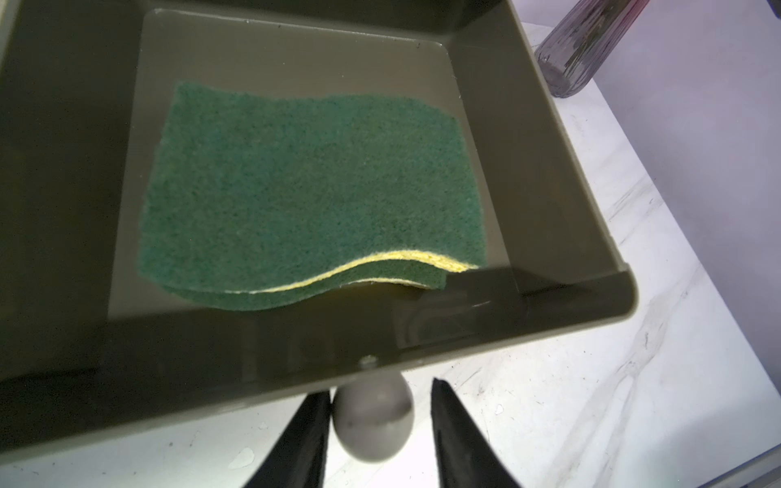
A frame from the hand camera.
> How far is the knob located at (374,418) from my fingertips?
1.4 cm.
